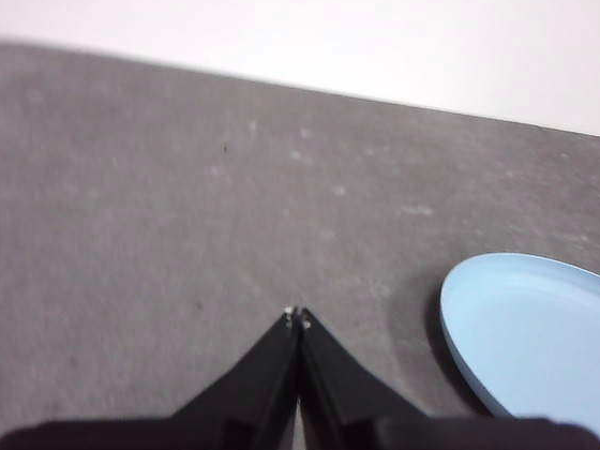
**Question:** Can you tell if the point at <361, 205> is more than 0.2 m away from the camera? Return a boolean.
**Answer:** true

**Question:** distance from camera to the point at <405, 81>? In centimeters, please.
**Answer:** 77.0 cm

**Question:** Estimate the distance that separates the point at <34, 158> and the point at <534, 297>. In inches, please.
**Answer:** 16.7 in

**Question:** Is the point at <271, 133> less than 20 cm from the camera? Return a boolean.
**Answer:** false

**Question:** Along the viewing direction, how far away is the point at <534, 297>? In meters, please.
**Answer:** 0.379 m

